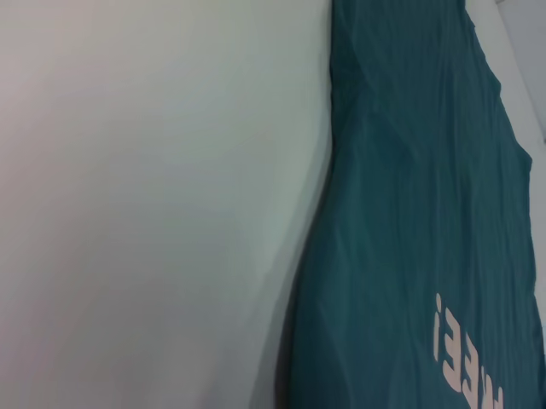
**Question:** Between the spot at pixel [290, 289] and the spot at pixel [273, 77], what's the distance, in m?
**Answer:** 0.099

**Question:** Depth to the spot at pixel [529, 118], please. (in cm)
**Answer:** 101.1

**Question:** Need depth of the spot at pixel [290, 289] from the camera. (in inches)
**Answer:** 8.6

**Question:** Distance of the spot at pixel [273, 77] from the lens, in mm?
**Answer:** 244

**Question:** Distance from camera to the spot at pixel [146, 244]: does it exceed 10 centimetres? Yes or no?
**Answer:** Yes.

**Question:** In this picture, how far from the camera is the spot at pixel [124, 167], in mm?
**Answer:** 157

